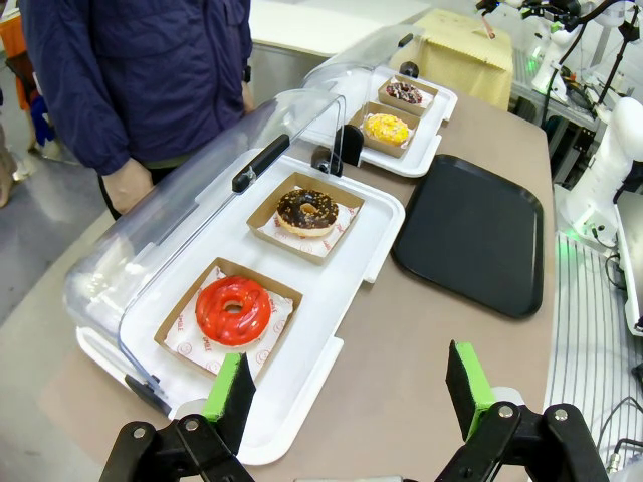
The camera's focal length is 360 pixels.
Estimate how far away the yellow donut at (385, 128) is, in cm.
75.1
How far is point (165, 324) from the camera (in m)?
0.414
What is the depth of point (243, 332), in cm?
41.0
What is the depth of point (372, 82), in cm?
93.1
